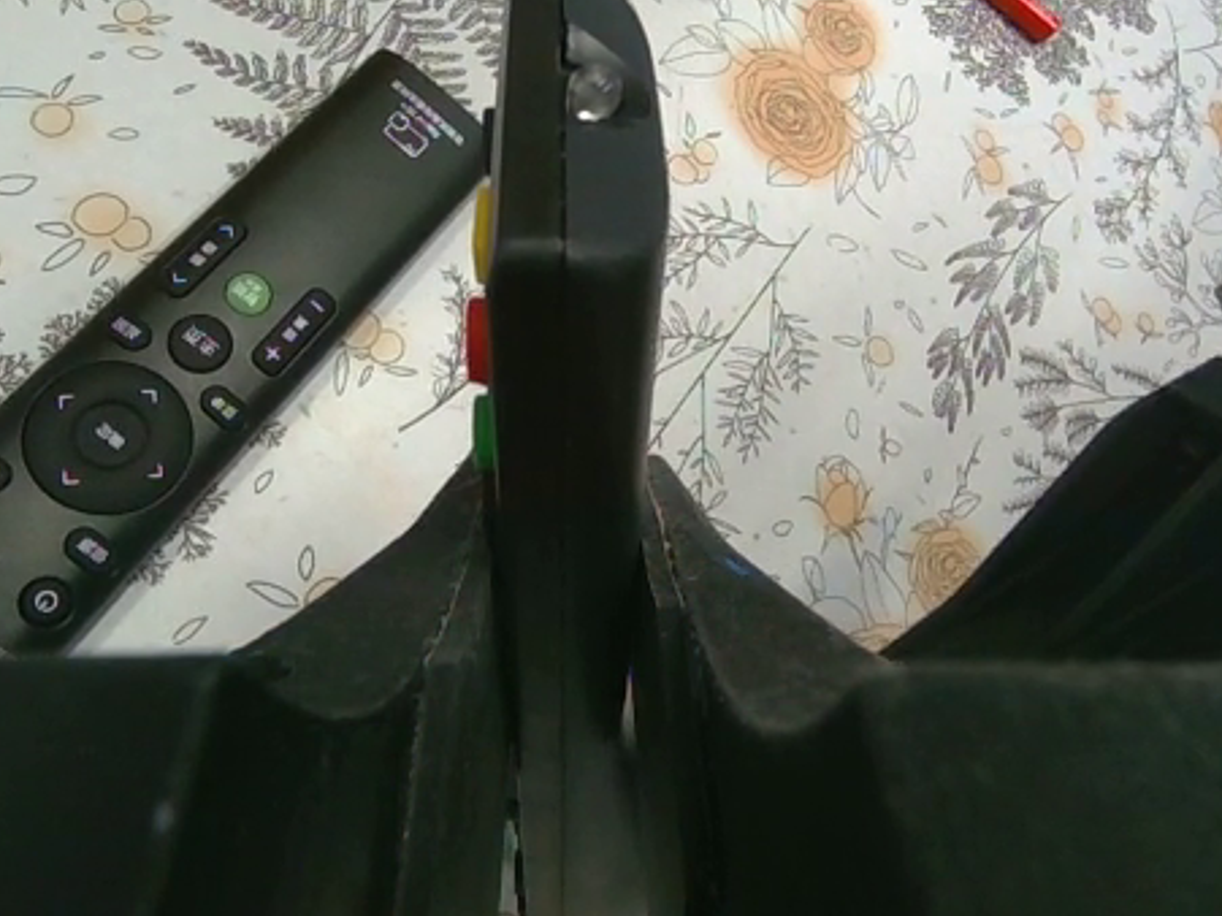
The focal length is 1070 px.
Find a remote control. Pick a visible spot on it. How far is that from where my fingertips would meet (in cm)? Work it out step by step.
Where the fingertips would meet: at (576, 474), depth ≈ 14.9 cm
Remote control: at (25, 527), depth ≈ 19.0 cm
Ahead = object depth − fingertip depth = 19.0 − 14.9 = 4.1 cm
Right of the fingertips ≈ -9.9 cm
Down from the fingertips ≈ 1.5 cm
Total distance = √(ahead² + right² + down²) = √(4.1² + (-9.9)² + 1.5²) = 10.8 cm
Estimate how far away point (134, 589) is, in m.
0.21
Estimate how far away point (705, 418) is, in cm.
27.3
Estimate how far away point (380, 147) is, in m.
0.24
